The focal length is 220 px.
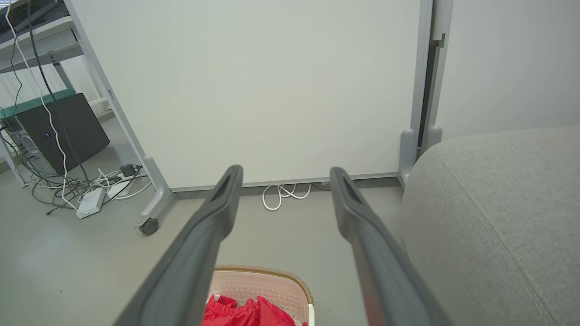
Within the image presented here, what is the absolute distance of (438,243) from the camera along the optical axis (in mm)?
323

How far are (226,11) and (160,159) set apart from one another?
1.974 ft

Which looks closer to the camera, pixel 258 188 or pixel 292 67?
pixel 292 67

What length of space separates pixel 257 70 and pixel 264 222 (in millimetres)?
511

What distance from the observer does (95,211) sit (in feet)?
3.427

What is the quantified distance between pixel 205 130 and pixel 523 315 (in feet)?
2.706

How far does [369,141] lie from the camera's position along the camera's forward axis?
73.5 centimetres

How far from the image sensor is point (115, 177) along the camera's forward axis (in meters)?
1.254

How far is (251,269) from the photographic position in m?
0.459

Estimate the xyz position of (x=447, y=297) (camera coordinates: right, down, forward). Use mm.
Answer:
(214, 183, 287)

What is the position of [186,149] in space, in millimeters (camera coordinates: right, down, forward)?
(-387, -47, 838)

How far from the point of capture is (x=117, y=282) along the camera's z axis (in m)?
0.679

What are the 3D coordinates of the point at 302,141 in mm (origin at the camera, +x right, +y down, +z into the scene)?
(48, -70, 763)

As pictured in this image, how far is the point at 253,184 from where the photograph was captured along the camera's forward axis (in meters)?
0.885

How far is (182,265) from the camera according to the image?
62 mm

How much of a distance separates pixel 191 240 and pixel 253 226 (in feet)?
2.481

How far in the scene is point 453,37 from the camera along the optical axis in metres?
0.552

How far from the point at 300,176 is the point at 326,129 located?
212 mm

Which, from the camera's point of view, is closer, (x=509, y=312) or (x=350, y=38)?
(x=509, y=312)

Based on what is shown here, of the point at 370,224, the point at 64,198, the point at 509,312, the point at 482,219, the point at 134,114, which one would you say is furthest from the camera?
the point at 64,198

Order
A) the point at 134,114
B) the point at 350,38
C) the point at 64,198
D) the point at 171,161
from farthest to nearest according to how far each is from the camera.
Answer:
the point at 64,198, the point at 171,161, the point at 134,114, the point at 350,38

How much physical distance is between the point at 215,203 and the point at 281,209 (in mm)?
772

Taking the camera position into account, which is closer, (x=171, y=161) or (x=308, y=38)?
(x=308, y=38)
